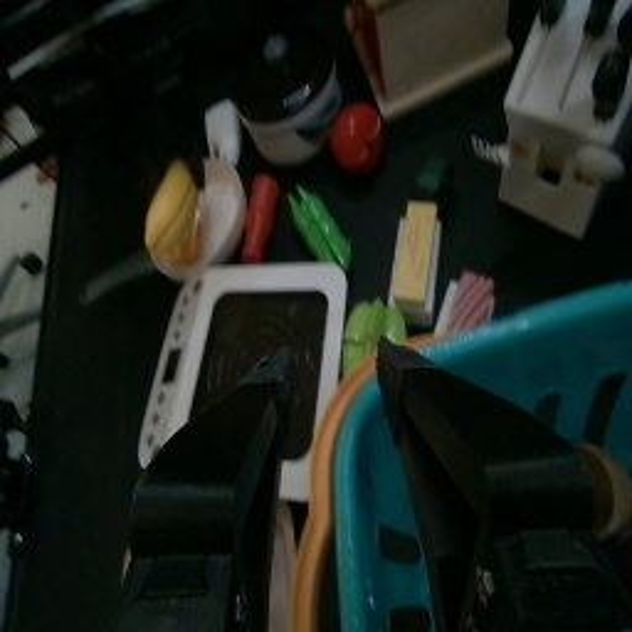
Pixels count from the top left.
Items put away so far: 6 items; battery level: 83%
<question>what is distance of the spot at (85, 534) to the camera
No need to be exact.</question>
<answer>33 centimeters</answer>
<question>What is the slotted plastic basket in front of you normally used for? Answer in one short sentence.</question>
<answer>It is normally used for holding and carrying things.</answer>
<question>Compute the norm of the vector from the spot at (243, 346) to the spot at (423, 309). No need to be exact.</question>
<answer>15 centimeters</answer>
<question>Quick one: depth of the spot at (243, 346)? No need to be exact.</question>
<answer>33 centimeters</answer>
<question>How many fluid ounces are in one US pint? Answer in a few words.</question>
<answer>16 US fluid ounces</answer>
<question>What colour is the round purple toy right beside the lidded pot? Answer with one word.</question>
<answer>Red</answer>
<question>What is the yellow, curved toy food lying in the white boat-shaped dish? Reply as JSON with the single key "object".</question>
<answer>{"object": "bananas"}</answer>
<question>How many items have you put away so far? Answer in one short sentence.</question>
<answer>I have put away 6 items so far.</answer>
